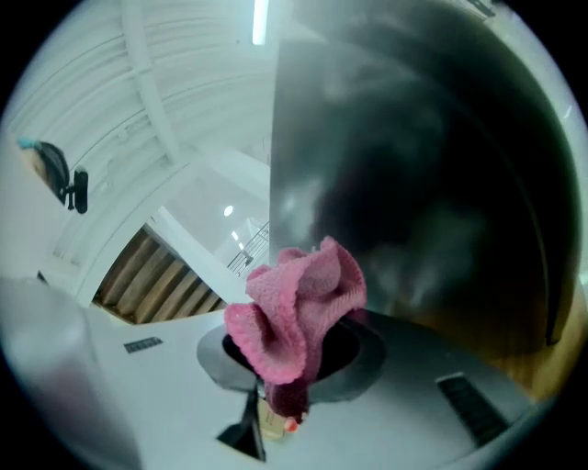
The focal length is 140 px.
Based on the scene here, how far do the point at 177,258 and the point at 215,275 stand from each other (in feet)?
3.582

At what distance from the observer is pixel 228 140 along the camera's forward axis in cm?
140.6

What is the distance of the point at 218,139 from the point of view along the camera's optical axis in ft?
4.578

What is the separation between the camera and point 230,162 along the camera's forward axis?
3.994ft

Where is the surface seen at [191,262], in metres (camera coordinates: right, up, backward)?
(-0.830, -0.256, -0.983)

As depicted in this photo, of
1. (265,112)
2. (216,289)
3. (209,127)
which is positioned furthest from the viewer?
(265,112)

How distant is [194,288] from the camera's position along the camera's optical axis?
1.747 meters

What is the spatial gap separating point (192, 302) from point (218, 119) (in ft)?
8.470

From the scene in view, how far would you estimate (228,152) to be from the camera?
1286 mm

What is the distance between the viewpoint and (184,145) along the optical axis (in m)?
1.215

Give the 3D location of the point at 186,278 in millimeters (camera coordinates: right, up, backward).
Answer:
(-1522, -669, -1648)

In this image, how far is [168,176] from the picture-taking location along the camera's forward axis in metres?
1.076

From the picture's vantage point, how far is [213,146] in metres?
1.323

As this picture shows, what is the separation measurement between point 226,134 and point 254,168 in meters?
0.870

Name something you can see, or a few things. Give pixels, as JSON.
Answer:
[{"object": "cloth", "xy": [299, 312]}]

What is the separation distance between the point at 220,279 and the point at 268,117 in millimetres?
2429

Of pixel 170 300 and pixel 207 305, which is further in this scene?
pixel 207 305

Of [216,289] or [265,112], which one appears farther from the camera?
[265,112]
